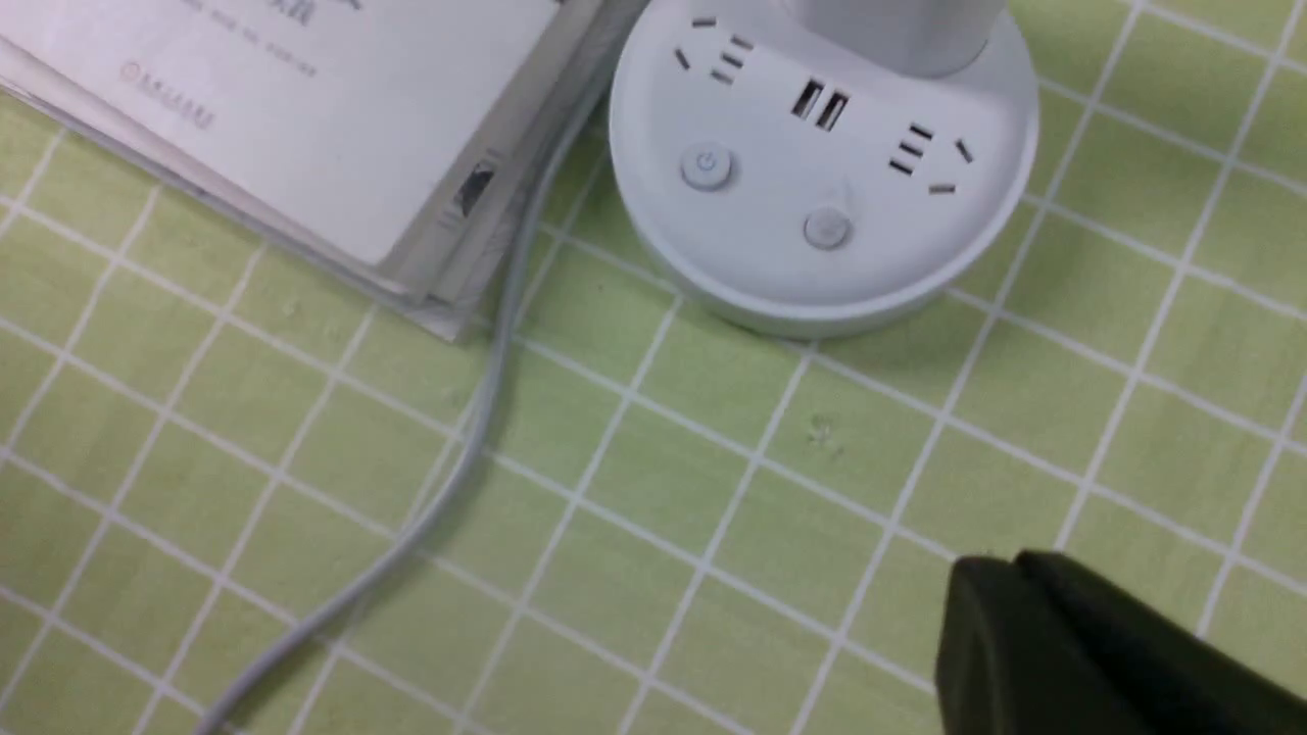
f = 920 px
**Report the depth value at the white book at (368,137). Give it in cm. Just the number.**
29.2

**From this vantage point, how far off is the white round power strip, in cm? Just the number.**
28.7

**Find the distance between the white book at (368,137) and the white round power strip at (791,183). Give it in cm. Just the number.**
13.3

